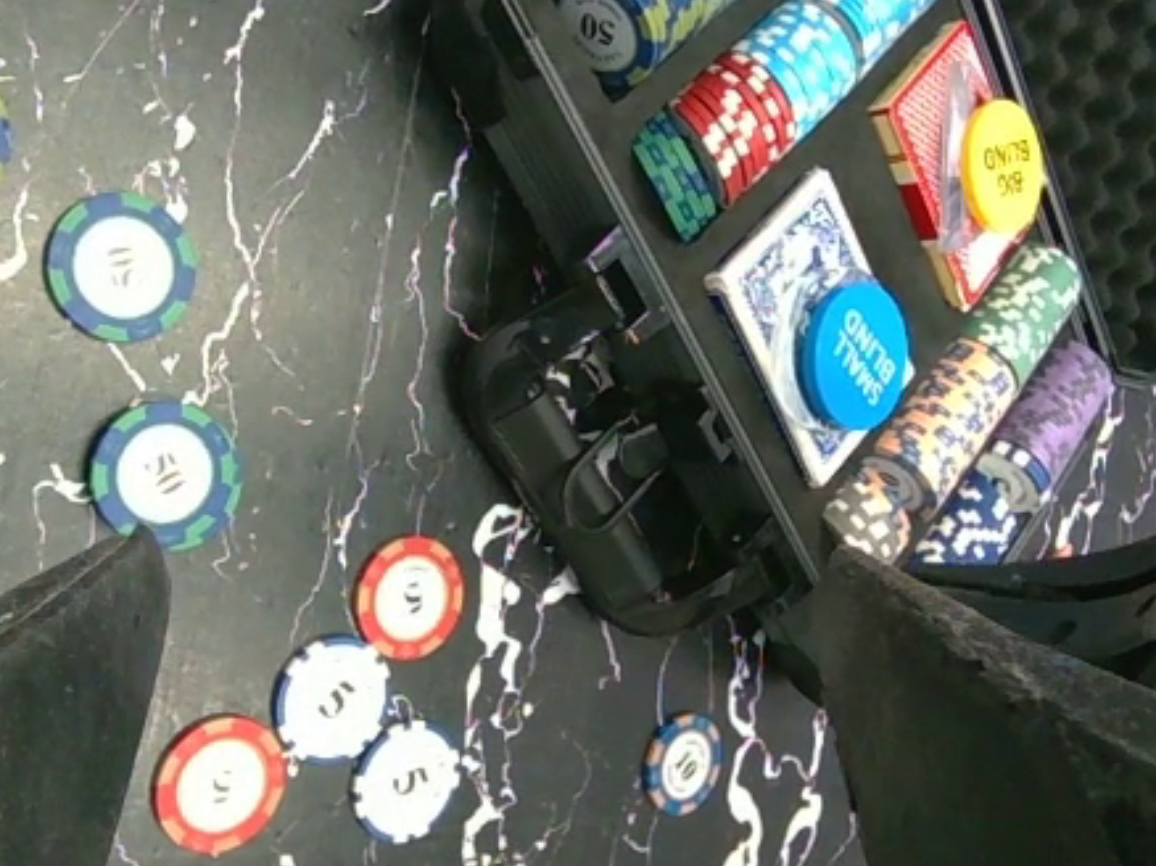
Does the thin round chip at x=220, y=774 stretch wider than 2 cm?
yes

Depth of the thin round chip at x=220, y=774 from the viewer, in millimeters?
331 mm

